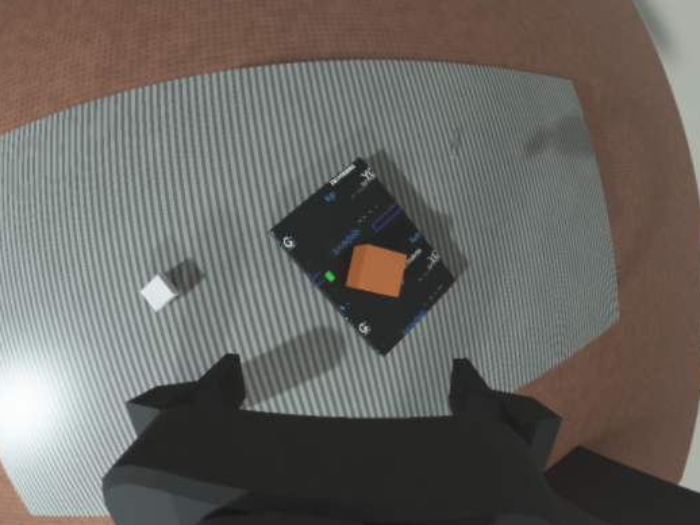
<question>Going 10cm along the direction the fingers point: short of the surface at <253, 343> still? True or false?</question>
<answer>True.</answer>
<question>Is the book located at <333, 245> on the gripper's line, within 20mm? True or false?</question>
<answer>False.</answer>
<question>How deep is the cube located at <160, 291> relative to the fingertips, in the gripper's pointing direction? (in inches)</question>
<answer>About 8in along the axis.</answer>
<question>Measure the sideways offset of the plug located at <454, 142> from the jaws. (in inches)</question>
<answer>Close to 5in right.</answer>
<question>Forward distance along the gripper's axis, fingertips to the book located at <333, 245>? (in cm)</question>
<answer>Still 28cm.</answer>
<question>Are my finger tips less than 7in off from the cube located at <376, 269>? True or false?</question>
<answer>False.</answer>
